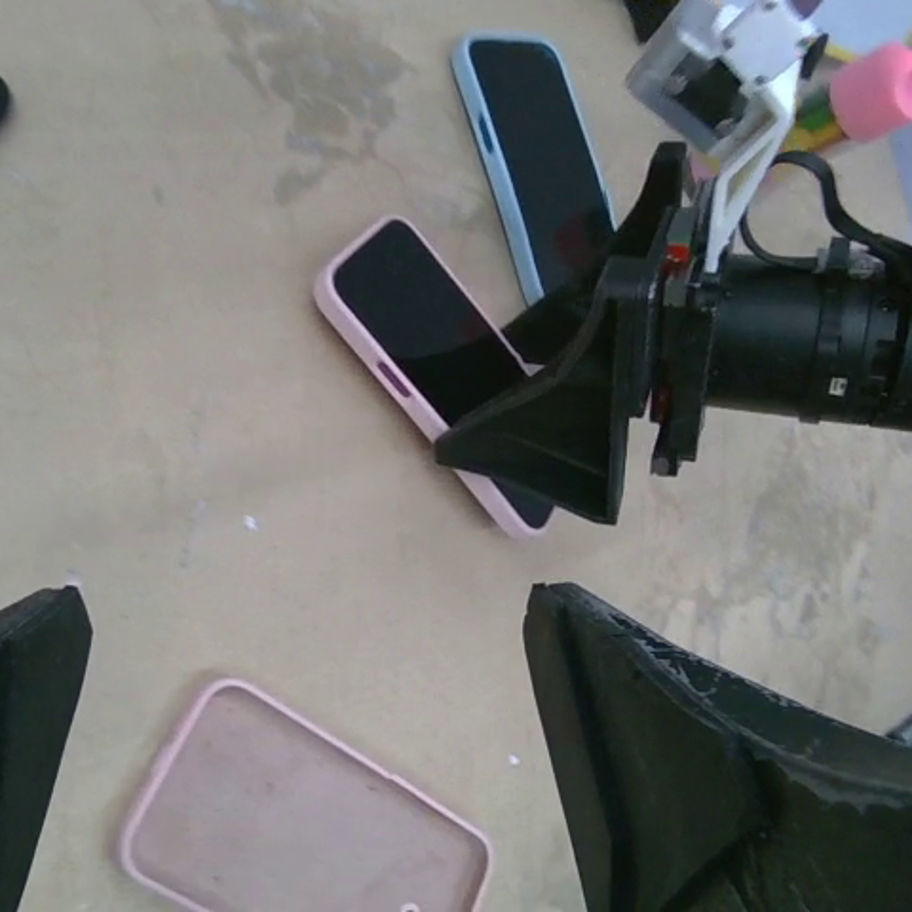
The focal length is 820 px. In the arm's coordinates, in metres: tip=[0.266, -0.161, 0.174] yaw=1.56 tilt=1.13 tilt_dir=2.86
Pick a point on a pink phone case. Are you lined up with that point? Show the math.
Pink phone case: at (325, 295)
Spot straight below the gripper: (97, 624)
Gap right in the image ≈ 0.083 m
Gap up in the image ≈ 0.139 m
Image right, in the arm's axes = (cos(yaw), sin(yaw)) = (cos(1.56), sin(1.56)) = (0.011, 1.000)
Image up, in the arm's axes = (-sin(yaw), cos(yaw)) = (-1.000, 0.011)
Move = gap right × image right + gap up × image up = 0.083 × (0.011, 1.000) + 0.139 × (-1.000, 0.011) = (-0.138, 0.085) m
Target = tip + move = (0.266, -0.161) + (-0.138, 0.085) = (0.128, -0.076) m
Distance to move = √((-0.138)² + 0.085²) = 0.162 m
Lined up (within 0.02 m)? 0.162 ≥ 0.02, so no
